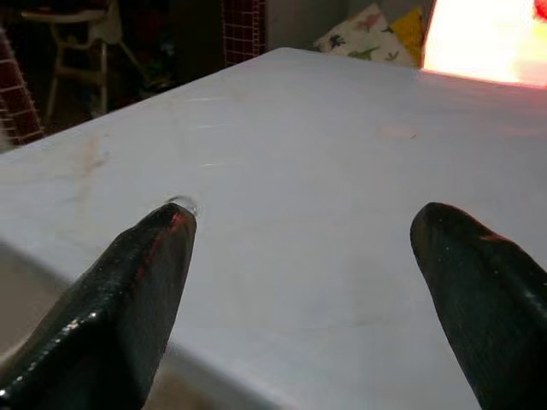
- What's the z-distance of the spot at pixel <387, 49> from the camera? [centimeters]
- About 117.4 centimeters.
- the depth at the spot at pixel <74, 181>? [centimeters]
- Somewhere near 34.1 centimeters.
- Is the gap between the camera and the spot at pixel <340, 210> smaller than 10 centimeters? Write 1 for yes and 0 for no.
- 0
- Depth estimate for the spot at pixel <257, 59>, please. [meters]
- Approximately 0.861 meters.
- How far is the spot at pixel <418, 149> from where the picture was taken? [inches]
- About 16.5 inches.
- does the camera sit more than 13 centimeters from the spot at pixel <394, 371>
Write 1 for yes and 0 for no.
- 1
